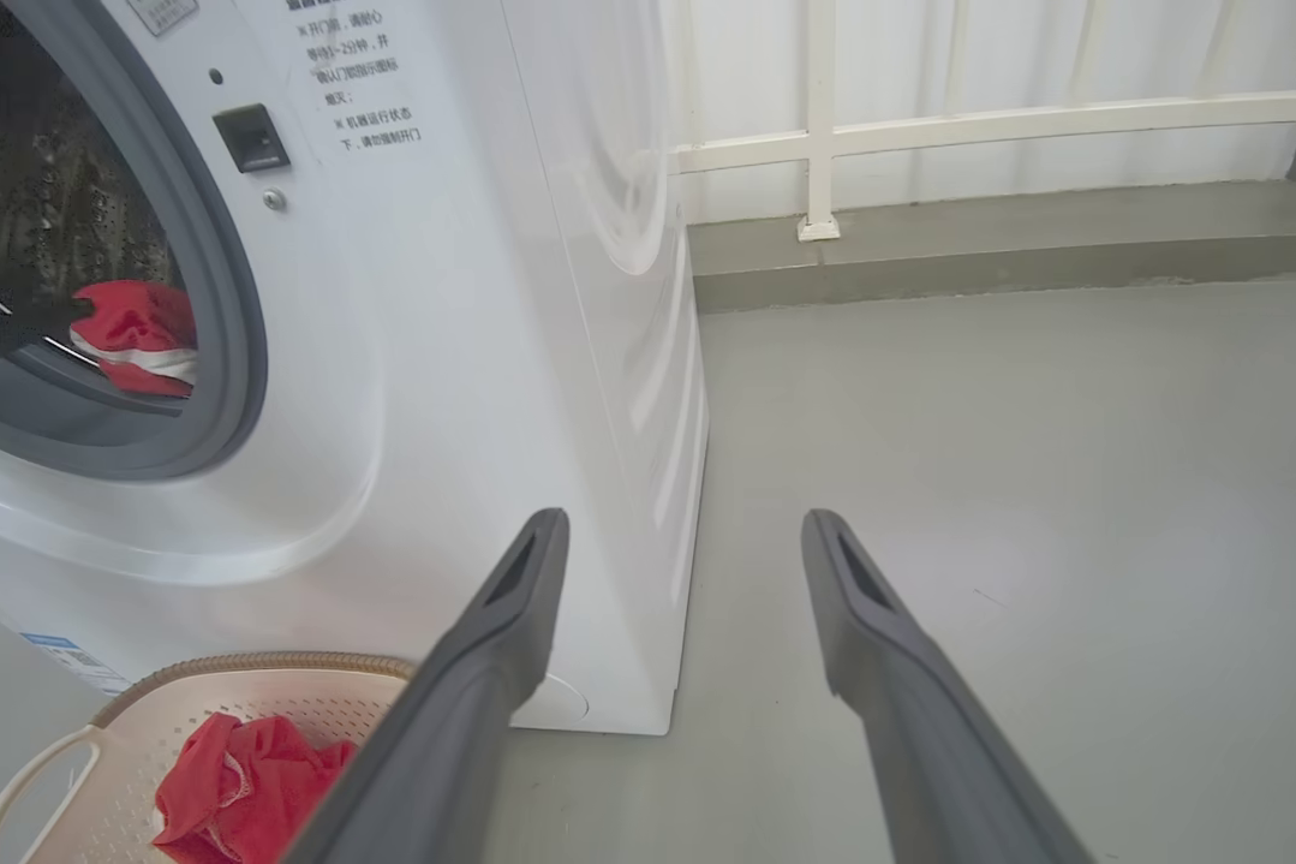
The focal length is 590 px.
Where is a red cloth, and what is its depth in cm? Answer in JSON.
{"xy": [135, 333], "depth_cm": 40.0}
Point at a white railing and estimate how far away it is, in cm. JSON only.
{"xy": [748, 153], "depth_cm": 106.5}
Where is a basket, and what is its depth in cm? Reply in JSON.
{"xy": [333, 691], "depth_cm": 46.9}
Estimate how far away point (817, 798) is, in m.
0.46
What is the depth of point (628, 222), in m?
0.39
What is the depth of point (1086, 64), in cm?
91.9
